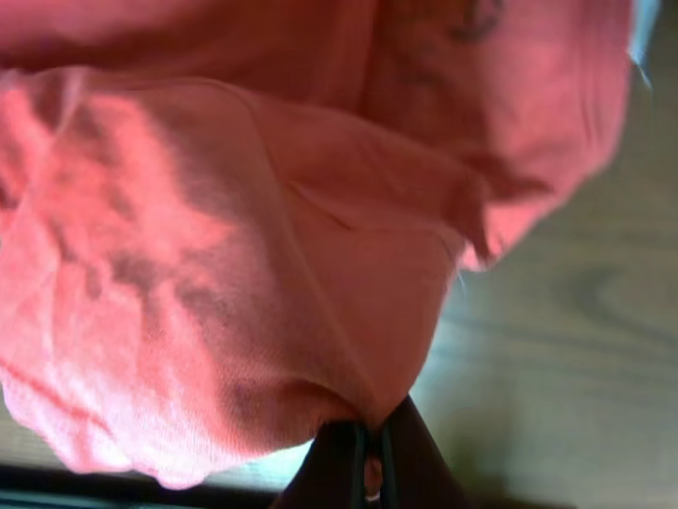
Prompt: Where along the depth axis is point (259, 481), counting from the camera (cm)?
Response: 35.9 centimeters

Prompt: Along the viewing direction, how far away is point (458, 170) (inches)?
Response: 9.8 inches

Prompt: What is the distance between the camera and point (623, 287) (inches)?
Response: 10.7 inches

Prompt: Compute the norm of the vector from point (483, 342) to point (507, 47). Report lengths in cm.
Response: 18.0 centimeters

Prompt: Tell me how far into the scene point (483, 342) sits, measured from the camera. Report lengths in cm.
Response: 29.8 centimeters

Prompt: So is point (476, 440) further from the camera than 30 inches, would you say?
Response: no

